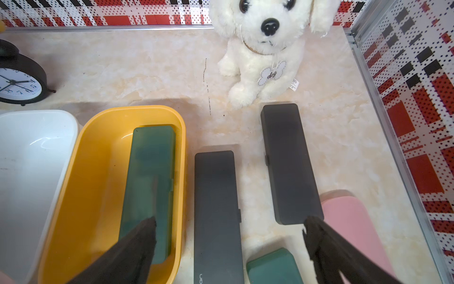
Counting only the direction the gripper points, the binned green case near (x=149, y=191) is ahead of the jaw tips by 5.0 inches.
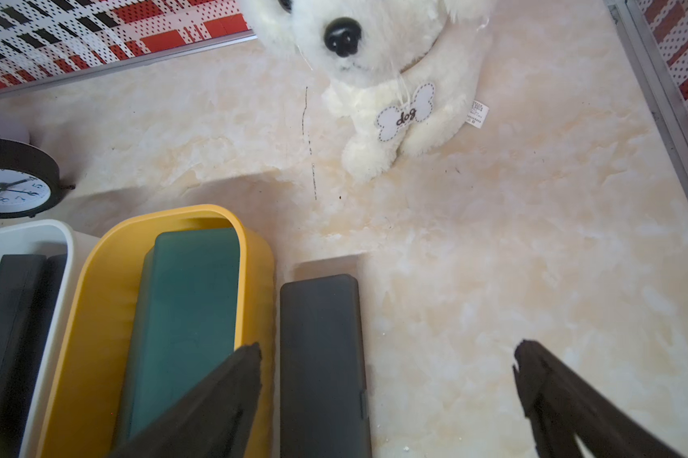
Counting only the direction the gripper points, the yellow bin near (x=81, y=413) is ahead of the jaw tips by 2.7 inches.
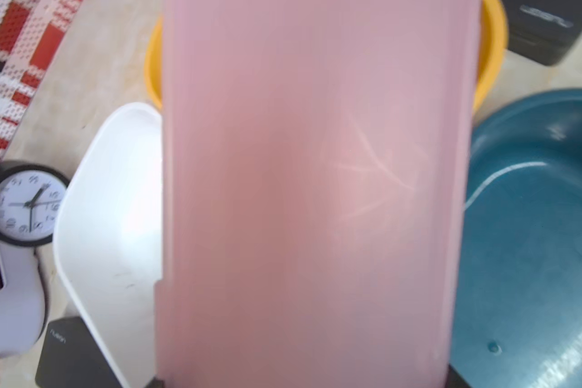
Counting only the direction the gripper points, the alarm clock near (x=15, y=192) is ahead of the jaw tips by 8.9 inches.
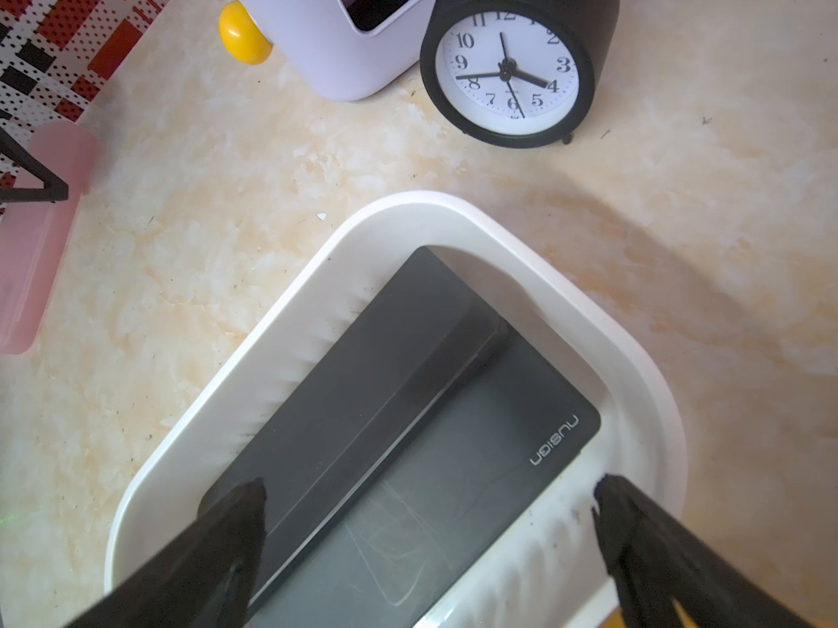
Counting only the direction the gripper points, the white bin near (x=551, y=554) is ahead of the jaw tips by 1.2 inches.
